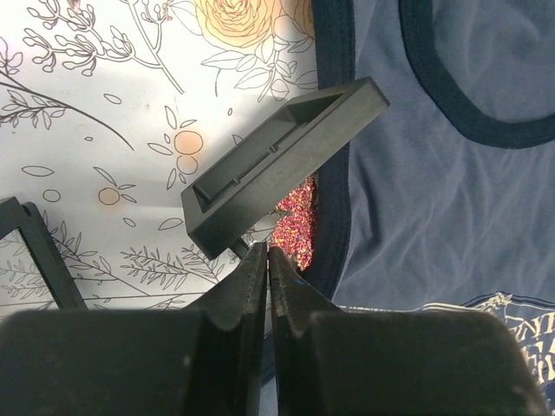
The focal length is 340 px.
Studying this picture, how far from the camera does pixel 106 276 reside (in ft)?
0.512

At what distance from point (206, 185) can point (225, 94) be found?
4.5 cm

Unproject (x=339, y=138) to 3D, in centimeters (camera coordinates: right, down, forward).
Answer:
(2.1, -2.2, 10.5)

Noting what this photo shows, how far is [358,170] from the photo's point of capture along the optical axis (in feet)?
0.570

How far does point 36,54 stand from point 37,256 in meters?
0.080

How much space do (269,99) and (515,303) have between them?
0.229 metres

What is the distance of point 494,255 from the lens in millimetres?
223

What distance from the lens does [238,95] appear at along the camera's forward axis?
15.5 cm

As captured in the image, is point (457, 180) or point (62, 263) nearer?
point (62, 263)

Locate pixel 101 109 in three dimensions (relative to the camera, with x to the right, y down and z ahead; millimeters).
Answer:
(-70, -42, 140)

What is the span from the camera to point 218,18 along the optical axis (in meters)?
0.145

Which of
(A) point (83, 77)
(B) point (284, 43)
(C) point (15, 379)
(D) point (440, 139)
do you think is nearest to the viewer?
(C) point (15, 379)

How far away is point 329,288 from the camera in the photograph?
0.162 metres

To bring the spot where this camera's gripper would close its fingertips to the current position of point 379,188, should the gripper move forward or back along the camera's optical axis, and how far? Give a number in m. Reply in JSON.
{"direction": "forward", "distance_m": 0.029}

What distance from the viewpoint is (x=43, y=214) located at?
0.468 ft

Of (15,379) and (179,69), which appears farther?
(179,69)

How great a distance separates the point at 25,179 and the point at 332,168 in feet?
0.421

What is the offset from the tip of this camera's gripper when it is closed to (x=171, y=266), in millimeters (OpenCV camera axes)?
(-47, 9, 15)

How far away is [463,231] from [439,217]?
0.078 ft

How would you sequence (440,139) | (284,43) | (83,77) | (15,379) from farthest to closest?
(440,139) → (284,43) → (83,77) → (15,379)

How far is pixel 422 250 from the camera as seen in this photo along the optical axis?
7.86 inches

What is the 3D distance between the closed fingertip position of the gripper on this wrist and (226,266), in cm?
3.3

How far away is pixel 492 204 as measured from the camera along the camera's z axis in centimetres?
21.0

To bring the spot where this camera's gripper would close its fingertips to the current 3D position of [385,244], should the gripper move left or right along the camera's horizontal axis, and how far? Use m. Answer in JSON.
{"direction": "right", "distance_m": 0.065}

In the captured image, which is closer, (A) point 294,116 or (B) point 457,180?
(A) point 294,116

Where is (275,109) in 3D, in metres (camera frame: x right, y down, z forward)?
(0.002, -0.048, 0.161)

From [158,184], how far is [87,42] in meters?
0.062
